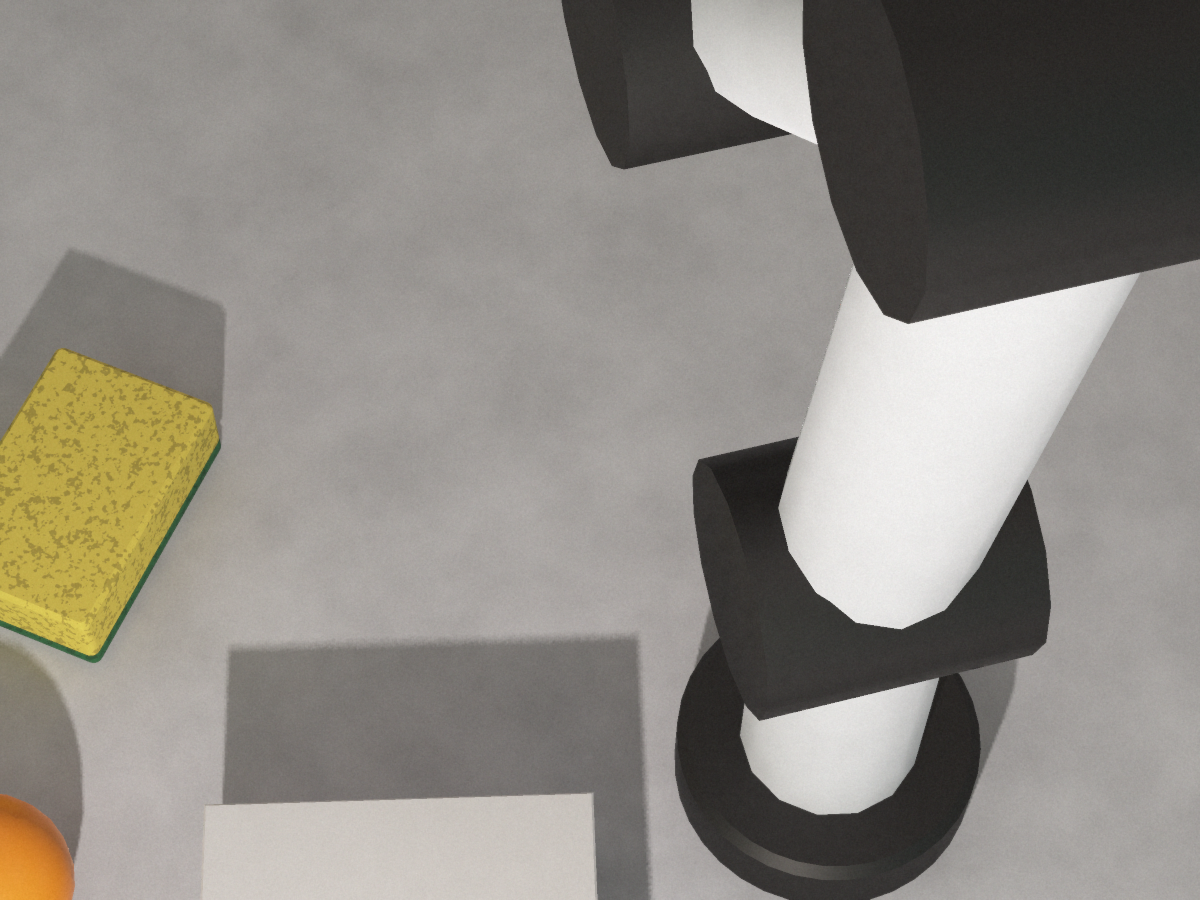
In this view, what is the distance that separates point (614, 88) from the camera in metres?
0.752

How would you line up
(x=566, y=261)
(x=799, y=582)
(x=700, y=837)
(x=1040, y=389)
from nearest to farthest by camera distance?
(x=1040, y=389) → (x=799, y=582) → (x=700, y=837) → (x=566, y=261)

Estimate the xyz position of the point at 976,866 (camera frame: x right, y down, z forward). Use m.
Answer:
(0.146, 0.162, 1.046)

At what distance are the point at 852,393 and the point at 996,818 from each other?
1.221 feet

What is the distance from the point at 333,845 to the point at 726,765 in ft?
0.503

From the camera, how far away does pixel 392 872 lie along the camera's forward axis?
98.5cm

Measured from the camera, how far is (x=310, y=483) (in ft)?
3.694

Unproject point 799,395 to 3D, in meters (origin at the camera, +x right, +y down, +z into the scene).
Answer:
(0.085, -0.023, 1.149)

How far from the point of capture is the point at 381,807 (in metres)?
0.997

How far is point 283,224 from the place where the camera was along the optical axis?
3.903 feet

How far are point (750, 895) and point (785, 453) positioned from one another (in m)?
0.230

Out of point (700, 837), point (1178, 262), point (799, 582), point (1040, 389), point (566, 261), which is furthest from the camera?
point (566, 261)

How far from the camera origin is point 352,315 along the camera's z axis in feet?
3.828

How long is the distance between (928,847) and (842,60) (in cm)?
48.2

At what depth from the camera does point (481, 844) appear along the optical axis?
991mm

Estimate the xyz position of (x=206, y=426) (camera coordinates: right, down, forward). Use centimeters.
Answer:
(-16.2, -1.0, 110.5)

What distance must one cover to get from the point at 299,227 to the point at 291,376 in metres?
0.077

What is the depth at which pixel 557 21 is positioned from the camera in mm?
1247

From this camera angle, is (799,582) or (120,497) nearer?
(799,582)

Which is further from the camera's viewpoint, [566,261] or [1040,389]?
[566,261]

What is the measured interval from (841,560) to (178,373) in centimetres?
41.9

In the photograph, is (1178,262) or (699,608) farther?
(699,608)

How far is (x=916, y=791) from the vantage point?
3.358 ft
